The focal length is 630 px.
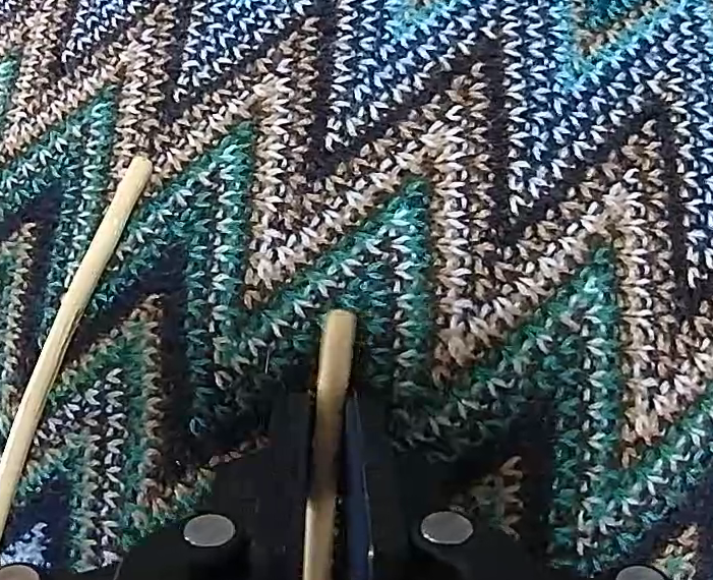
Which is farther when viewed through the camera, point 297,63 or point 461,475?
point 297,63

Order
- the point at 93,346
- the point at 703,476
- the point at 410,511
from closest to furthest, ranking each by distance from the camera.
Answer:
the point at 410,511 < the point at 703,476 < the point at 93,346

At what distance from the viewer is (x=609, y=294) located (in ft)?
0.386

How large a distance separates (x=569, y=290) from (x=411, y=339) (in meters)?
0.033

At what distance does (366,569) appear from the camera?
0.076 metres

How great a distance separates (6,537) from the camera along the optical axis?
0.126 meters

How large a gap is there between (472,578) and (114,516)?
0.282ft

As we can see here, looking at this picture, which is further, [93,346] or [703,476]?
[93,346]

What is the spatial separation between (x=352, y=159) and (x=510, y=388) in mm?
57

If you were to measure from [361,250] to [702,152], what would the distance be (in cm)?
7.8

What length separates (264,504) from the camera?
0.085 m

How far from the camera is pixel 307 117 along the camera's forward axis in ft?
0.441

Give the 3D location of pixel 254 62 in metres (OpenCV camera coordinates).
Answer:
(-0.024, -0.053, 0.139)

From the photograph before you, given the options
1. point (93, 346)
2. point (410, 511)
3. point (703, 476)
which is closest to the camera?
point (410, 511)

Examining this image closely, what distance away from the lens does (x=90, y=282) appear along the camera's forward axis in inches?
5.26

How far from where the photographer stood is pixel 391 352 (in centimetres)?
12.2

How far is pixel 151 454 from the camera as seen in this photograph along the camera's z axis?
12.5 centimetres

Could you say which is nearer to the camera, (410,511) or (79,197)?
(410,511)

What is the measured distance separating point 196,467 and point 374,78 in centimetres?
9.2

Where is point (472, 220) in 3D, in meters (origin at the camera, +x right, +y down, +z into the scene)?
(0.023, -0.014, 0.125)

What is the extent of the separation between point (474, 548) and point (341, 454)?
4.4 centimetres

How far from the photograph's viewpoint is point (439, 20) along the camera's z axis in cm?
13.4

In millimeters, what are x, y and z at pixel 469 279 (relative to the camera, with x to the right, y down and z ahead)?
(22, -2, 123)
